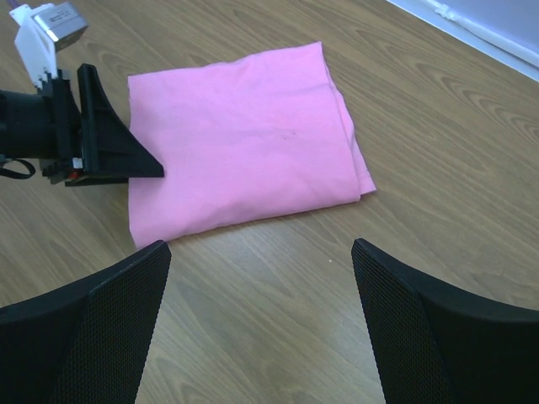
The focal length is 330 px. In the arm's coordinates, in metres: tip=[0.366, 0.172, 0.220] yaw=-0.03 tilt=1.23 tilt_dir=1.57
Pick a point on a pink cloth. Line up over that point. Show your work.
Pink cloth: pixel (249, 135)
Spot straight below the gripper: (281, 293)
Gap right in the picture ≈ -0.033 m
Gap up in the picture ≈ 0.176 m
Picture right, in the arm's axes = (cos(yaw), sin(yaw)) = (cos(-0.03), sin(-0.03)) = (1.000, -0.030)
Picture up, in the arm's axes = (-sin(yaw), cos(yaw)) = (0.030, 1.000)
Move = gap right × picture right + gap up × picture up = -0.033 × (1.000, -0.030) + 0.176 × (0.030, 1.000) = (-0.028, 0.177) m
Goal = tip + move = (0.366, 0.172) + (-0.028, 0.177) = (0.338, 0.349) m
Distance to move = √((-0.028)² + 0.177²) = 0.179 m
Lined up already (within 0.02 m)? 0.179 ≥ 0.02, so no
